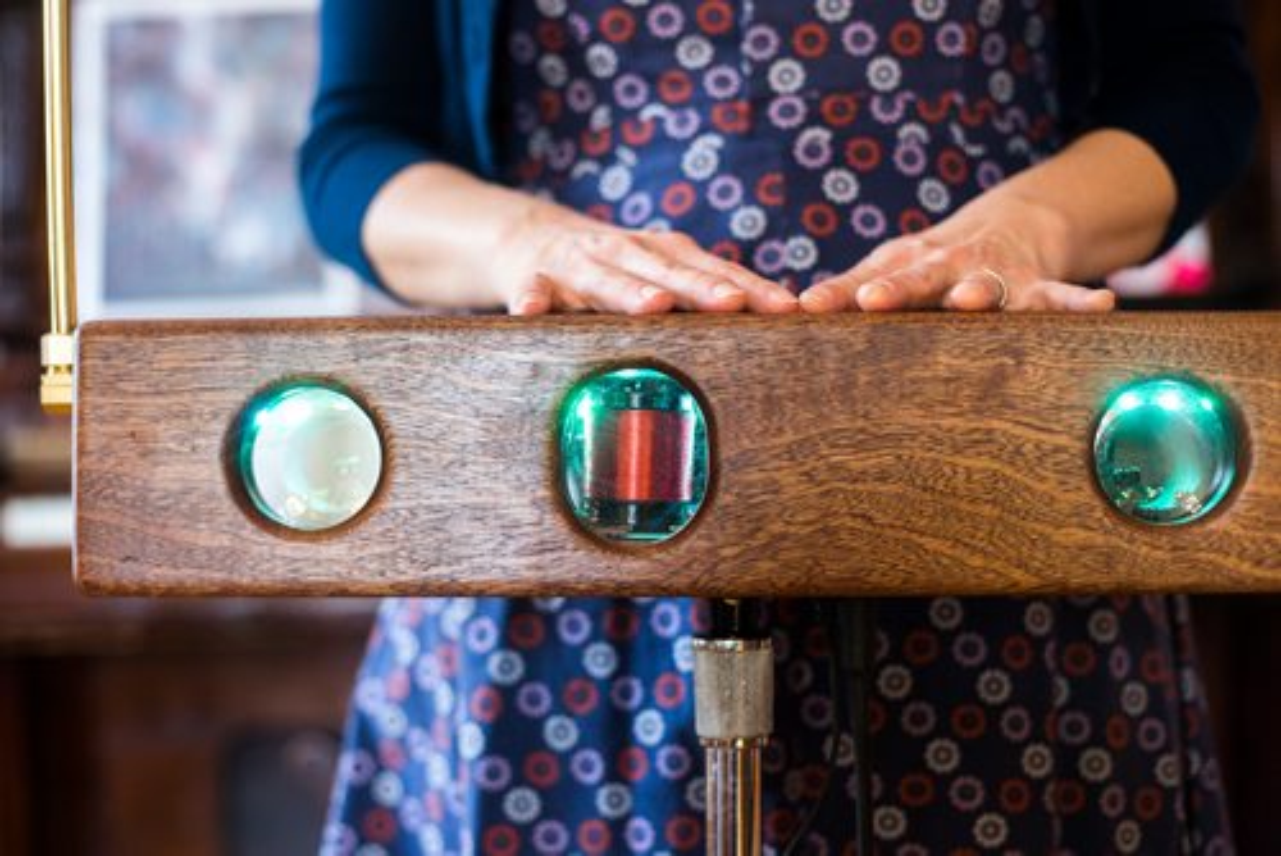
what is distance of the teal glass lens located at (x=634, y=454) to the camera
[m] 1.26 m
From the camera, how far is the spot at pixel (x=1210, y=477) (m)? 1.25 m
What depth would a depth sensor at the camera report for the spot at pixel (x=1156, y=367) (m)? 1.23 m
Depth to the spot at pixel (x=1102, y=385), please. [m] 1.23 m
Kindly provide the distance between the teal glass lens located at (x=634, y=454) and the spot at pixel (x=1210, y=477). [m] 0.25 m
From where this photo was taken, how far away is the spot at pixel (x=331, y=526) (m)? 1.26 m
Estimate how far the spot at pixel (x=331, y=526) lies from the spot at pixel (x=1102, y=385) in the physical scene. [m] 0.35 m
